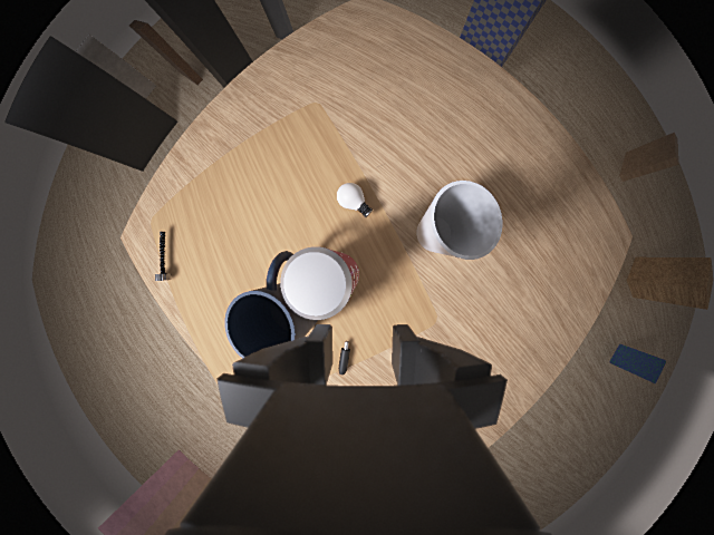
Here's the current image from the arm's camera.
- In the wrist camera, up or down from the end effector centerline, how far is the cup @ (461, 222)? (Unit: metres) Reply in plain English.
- The cup @ (461, 222) is 0.095 metres up.
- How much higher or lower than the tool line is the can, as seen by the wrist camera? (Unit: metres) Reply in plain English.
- 0.034 metres up in the tool frame.
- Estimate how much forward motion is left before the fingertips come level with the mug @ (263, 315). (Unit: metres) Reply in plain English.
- Approximately 0.141 metres.
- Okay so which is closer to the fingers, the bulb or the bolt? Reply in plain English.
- closer: the bulb
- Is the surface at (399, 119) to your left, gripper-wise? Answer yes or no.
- no
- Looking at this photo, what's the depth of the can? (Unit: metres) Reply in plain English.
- Somewhere near 0.168 metres.
